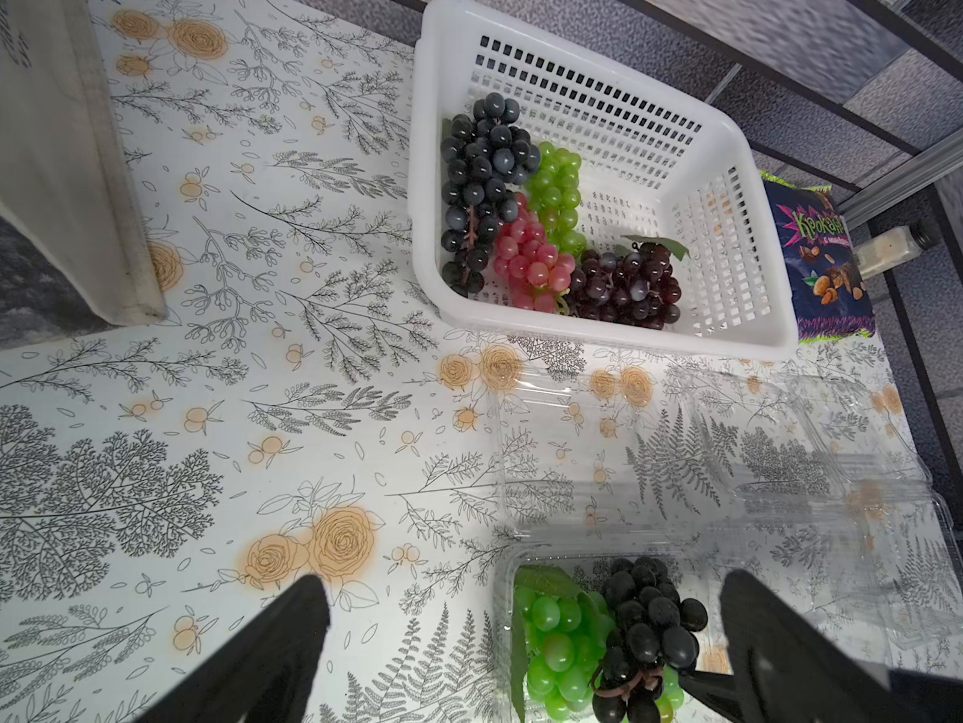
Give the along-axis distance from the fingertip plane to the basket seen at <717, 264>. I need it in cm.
approximately 37.0 cm
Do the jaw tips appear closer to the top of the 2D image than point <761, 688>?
yes
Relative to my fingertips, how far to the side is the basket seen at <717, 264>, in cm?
right by 21.3 cm
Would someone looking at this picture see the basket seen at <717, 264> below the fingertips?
no
